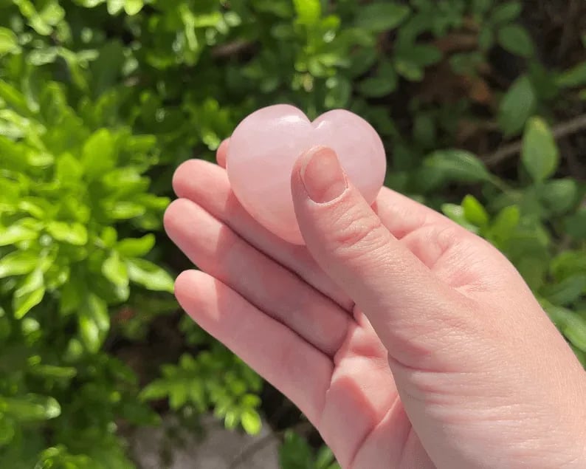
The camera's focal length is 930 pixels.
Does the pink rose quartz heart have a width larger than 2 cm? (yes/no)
Yes
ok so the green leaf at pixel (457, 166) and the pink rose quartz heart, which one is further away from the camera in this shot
green leaf
